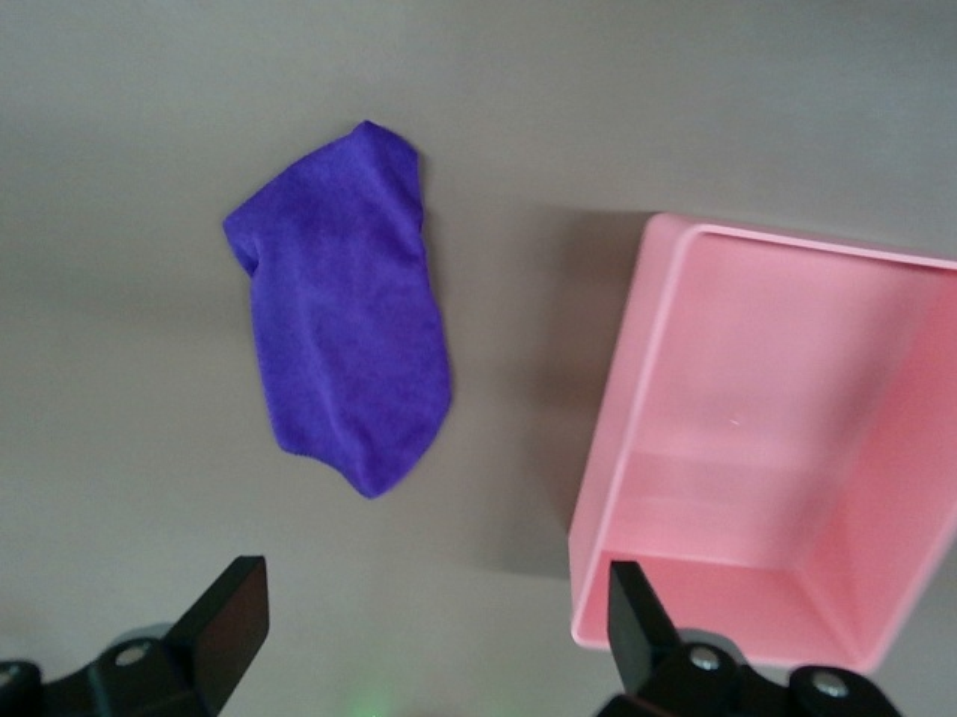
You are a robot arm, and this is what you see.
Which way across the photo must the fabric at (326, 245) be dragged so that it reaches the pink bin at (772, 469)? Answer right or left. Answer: right
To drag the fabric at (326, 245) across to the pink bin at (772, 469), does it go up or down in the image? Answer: down
